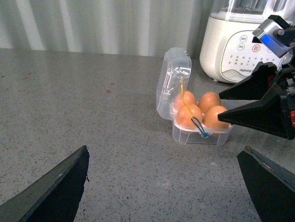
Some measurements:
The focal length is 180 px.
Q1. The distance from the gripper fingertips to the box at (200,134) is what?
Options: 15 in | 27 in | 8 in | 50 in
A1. 8 in

